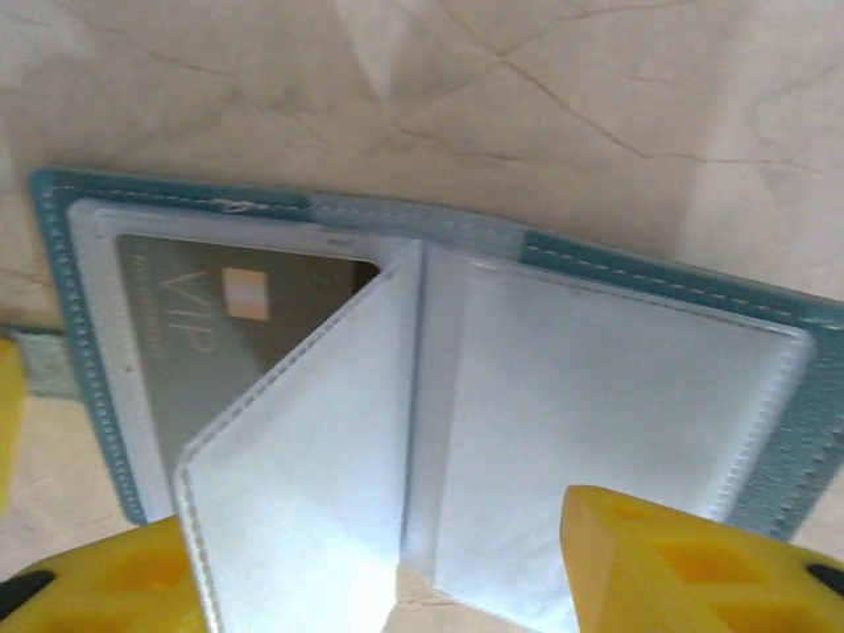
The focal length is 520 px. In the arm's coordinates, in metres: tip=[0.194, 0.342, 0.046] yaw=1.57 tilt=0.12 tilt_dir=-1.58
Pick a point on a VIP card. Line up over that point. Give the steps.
VIP card: at (249, 330)
Spot straight below the gripper: (436, 427)
Offset right in the picture ≈ -0.040 m
Offset up in the picture ≈ 0.022 m
Picture right, in the arm's axes = (cos(yaw), sin(yaw)) = (cos(1.57), sin(1.57)) = (0.001, 1.000)
Picture up, in the arm's axes = (-sin(yaw), cos(yaw)) = (-1.000, 0.001)
Move = offset right × picture right + offset up × picture up = -0.040 × (0.001, 1.000) + 0.022 × (-1.000, 0.001) = (-0.022, -0.040) m
Goal = tip + move = (0.194, 0.342) + (-0.022, -0.040) = (0.172, 0.302) m
Length of the move = √((-0.022)² + (-0.040)²) = 0.046 m
Lined up before moving (within 0.02 m)? 0.046 ≥ 0.02, so no
